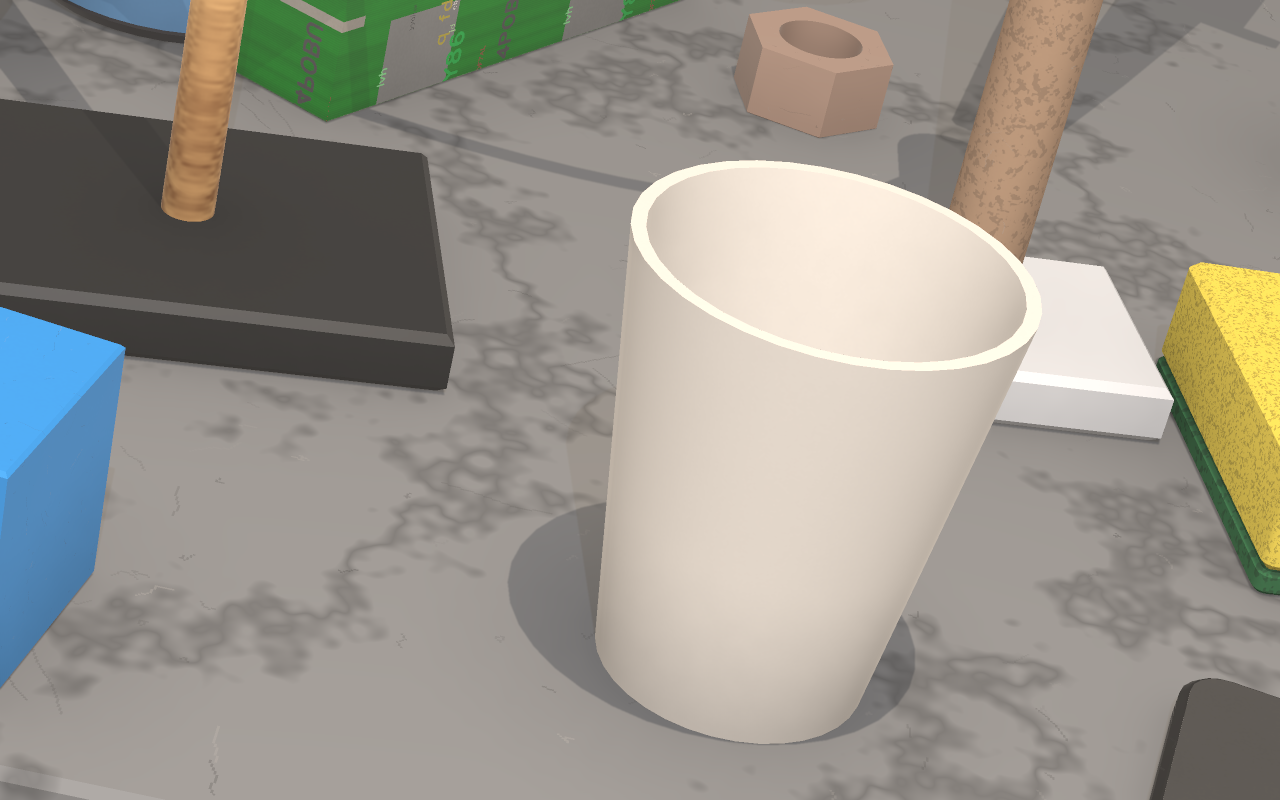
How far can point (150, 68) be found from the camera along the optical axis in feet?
2.660

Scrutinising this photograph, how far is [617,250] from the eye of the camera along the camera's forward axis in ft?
2.548

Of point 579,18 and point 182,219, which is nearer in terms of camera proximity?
point 182,219

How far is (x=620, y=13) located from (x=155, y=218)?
0.752ft

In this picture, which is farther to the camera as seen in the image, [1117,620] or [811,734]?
[1117,620]

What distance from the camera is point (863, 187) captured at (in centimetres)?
61.6

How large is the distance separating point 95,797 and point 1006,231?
0.284 metres

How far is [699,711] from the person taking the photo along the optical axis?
603 millimetres

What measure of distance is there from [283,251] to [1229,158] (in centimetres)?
32.8

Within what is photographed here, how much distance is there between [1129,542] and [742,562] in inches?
6.14

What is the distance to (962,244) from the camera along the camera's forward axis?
60.9 cm

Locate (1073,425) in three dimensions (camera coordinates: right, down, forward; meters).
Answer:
(0.105, 0.006, 0.741)

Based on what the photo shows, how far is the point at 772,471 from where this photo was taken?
1.856 feet

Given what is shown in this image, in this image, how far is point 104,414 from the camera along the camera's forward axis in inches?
22.97

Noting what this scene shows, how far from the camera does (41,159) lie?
723 mm

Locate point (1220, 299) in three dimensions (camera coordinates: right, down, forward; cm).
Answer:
(14.1, -2.4, 74.6)

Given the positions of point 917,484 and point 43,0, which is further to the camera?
point 43,0
